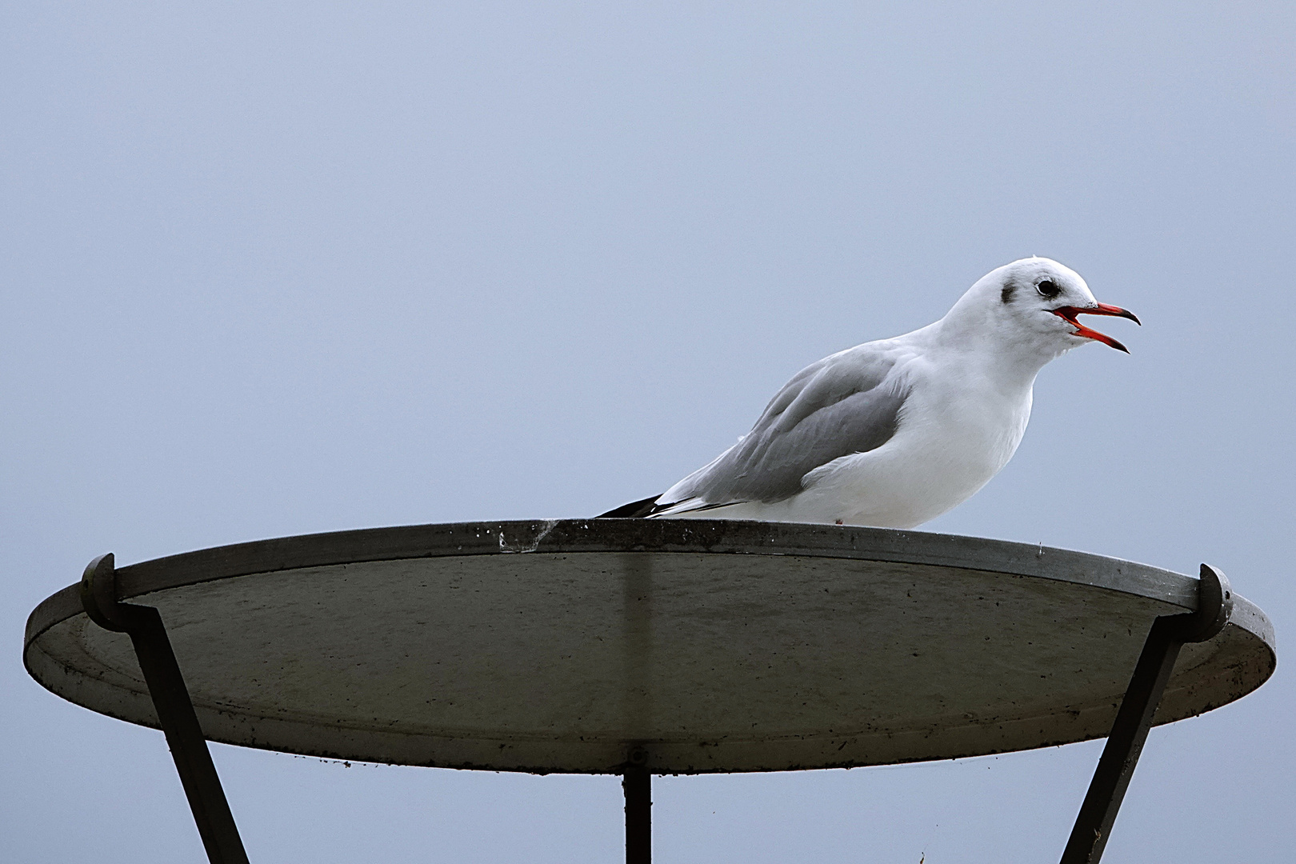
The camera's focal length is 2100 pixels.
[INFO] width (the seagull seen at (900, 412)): 12 centimeters
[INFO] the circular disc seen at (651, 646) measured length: 64 centimeters
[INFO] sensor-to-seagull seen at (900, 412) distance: 138 centimeters
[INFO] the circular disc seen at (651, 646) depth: 110 centimeters
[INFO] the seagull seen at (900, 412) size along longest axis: 37 centimeters
